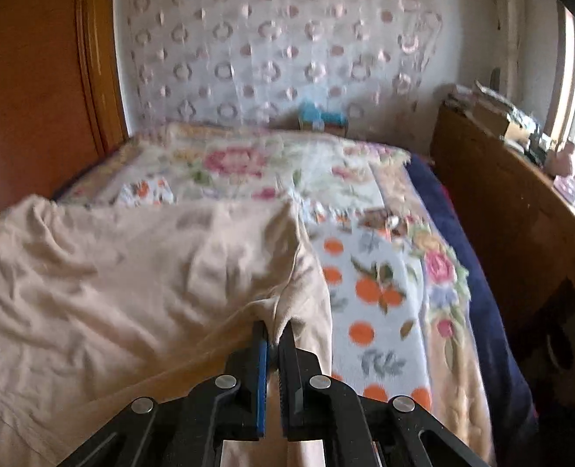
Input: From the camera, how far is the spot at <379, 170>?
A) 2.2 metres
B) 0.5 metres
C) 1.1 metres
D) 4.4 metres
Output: C) 1.1 metres
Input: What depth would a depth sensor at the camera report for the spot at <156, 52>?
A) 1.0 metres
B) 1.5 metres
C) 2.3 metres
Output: B) 1.5 metres
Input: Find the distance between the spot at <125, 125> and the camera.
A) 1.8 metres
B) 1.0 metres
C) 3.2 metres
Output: A) 1.8 metres
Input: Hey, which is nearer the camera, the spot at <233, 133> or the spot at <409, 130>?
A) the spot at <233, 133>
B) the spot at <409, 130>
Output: A) the spot at <233, 133>
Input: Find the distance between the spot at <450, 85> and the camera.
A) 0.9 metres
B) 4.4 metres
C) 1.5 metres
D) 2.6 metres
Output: C) 1.5 metres
